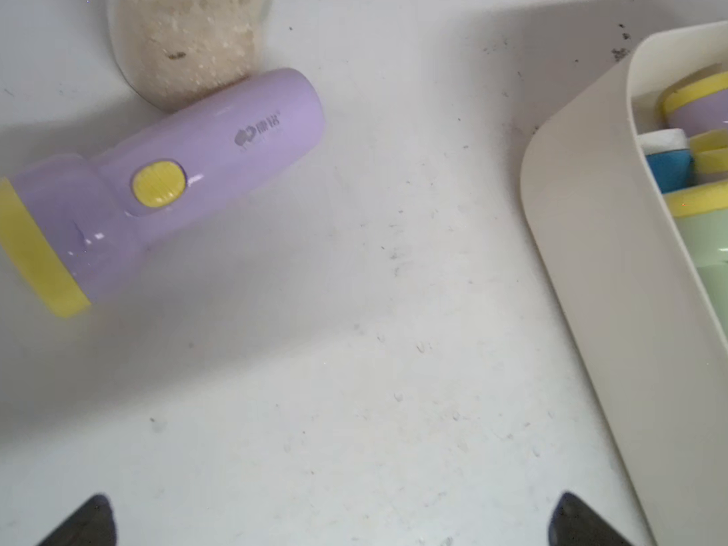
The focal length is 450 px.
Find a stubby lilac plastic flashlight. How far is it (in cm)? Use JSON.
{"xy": [77, 215], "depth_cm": 13.6}
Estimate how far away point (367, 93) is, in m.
0.24
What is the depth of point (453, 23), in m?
0.27
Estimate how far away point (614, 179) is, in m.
0.19
